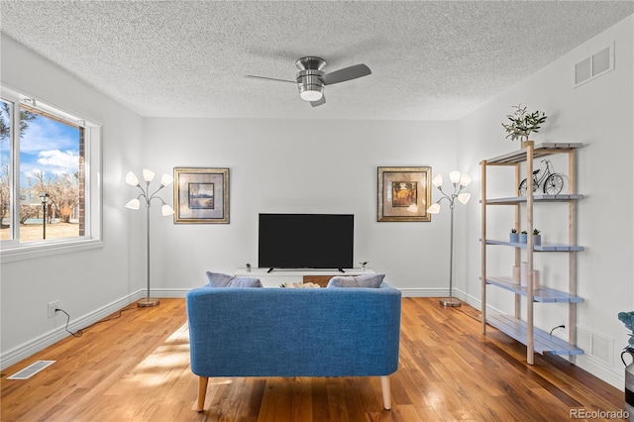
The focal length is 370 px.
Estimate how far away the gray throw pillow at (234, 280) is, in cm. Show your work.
Edges: (207, 279), (263, 286)
Physical size: about 36.7 cm
Size in pixels = sqrt((263 - 207)^2 + (286 - 279)^2) = 56 px
Distance from the camera = focal length * physical size / size in pixels = 370 * 36.7 / 56 = 242.5 cm
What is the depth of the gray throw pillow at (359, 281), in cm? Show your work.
Edges: (328, 281), (383, 281)
Physical size: about 36.1 cm
Size in pixels = 383 - 328 = 55 px
Distance from the camera = focal length * physical size / size in pixels = 370 * 36.1 / 55 = 242.9 cm
